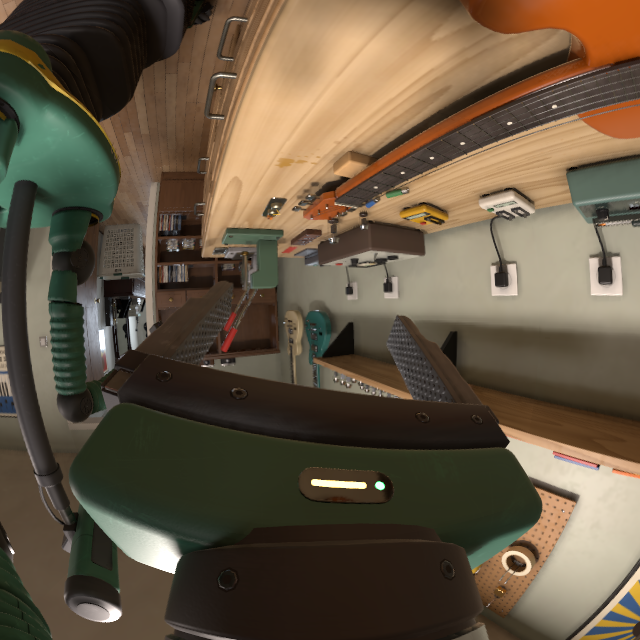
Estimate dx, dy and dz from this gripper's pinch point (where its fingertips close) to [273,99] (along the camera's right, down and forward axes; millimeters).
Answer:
(-45, -229, 42)

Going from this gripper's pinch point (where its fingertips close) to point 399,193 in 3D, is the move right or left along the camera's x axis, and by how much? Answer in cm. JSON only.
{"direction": "right", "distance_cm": 15.8}

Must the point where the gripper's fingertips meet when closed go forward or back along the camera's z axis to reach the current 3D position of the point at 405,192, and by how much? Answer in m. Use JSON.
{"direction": "forward", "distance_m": 0.293}

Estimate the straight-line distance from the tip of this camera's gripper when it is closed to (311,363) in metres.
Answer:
1.536

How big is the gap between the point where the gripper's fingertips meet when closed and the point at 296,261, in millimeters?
1852

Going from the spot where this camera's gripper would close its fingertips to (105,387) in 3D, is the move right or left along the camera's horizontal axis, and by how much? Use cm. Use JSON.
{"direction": "left", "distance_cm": 6.0}

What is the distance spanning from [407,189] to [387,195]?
4.5cm

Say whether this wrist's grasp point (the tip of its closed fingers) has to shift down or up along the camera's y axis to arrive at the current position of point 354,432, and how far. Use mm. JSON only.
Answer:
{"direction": "down", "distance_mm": 30}

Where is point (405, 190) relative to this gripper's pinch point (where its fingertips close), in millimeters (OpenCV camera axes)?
(167, -243, 290)

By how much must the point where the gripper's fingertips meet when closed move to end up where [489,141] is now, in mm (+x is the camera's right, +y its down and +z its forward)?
(186, -188, 32)

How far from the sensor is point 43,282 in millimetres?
1501

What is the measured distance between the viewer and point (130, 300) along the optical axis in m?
3.696

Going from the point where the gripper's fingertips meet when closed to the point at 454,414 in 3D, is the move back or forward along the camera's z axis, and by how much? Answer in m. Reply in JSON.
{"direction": "back", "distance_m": 0.110}

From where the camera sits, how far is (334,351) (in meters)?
1.308

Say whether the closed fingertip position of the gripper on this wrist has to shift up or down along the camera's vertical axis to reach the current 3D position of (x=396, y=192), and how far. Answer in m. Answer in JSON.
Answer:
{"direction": "up", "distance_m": 0.244}

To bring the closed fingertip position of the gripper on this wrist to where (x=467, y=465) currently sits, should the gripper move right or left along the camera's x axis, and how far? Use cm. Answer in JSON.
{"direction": "right", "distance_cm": 4.0}

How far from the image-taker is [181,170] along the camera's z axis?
1.796 m

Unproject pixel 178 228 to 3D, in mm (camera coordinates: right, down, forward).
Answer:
(-1081, -699, 1869)
